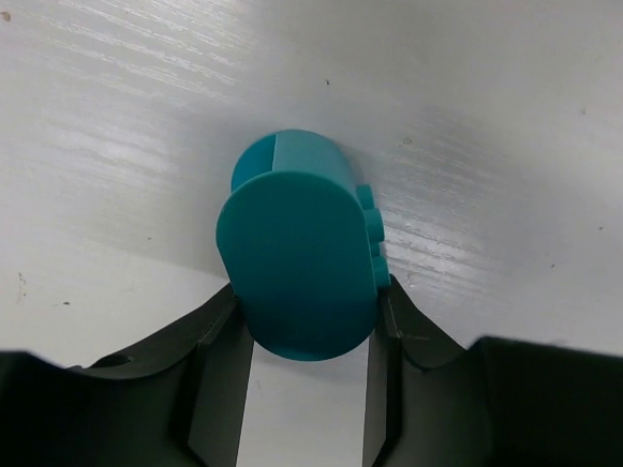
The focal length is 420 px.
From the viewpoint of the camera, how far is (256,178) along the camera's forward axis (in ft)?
0.323

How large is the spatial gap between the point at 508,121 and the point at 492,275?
58 millimetres

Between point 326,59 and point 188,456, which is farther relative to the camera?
point 326,59

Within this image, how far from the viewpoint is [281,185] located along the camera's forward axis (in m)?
0.099

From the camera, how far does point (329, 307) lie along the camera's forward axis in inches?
4.53

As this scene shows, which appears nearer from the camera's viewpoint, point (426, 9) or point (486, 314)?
point (426, 9)

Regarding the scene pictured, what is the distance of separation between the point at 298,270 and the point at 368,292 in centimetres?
2.0

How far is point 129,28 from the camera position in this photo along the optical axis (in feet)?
0.363

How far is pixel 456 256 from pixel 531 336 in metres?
0.056

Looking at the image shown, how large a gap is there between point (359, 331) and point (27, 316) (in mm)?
136

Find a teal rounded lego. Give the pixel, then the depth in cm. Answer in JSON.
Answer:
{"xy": [299, 251], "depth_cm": 10.7}

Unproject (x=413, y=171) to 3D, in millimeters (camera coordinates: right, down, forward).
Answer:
(32, -19, 133)

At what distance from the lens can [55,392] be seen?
0.036 m

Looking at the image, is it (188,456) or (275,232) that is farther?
(275,232)

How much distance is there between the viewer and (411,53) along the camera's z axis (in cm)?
11.5

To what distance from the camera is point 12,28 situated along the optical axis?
110 millimetres

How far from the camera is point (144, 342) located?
3.31 inches

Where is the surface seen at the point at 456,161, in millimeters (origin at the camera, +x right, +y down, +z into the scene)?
(45, -23, 131)
